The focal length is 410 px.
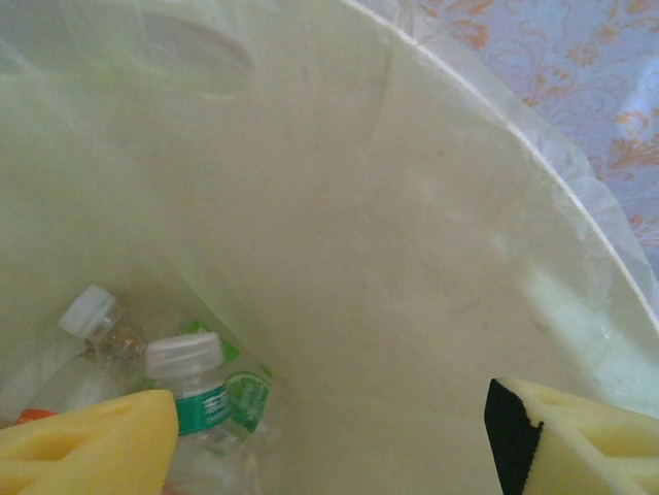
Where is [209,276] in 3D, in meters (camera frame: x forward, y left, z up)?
(0.236, 0.067, -0.016)

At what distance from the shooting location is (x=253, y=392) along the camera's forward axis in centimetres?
27.9

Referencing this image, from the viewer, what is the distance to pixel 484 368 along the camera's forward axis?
0.158 m

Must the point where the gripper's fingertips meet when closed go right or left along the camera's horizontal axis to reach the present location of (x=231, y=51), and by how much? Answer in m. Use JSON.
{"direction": "left", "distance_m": 0.032}

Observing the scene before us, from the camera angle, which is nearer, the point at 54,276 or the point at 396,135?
the point at 396,135

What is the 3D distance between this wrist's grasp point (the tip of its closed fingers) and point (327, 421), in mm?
185

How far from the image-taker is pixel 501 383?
8.4cm

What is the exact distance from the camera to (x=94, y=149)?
155 millimetres

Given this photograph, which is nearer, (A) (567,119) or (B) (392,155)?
(B) (392,155)

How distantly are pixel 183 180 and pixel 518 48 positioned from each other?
15.8 centimetres

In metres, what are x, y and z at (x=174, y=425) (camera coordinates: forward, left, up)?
(0.095, 0.035, -0.042)

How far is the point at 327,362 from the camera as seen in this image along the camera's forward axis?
24.9cm

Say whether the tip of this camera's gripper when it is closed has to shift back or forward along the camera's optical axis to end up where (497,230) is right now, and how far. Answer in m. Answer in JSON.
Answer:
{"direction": "forward", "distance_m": 0.042}

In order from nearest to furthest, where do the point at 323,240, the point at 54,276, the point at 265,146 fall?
the point at 265,146
the point at 323,240
the point at 54,276

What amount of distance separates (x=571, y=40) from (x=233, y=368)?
0.265 meters

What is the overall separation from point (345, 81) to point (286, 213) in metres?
0.070

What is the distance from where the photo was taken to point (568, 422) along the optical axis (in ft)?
0.222

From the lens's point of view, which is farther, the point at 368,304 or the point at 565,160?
the point at 368,304

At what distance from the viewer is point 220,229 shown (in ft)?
0.666

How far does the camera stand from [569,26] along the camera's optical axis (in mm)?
165

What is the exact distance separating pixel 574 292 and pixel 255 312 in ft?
0.588

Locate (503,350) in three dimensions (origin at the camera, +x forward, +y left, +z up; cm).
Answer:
(14.9, -6.6, -3.8)

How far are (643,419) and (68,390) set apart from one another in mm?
295

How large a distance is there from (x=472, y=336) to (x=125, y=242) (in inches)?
6.91

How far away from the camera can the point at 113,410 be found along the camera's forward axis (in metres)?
0.078

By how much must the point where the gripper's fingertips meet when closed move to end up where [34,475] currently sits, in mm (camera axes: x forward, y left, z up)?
(-35, 43, 2)

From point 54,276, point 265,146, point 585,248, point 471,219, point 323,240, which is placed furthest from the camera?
point 54,276
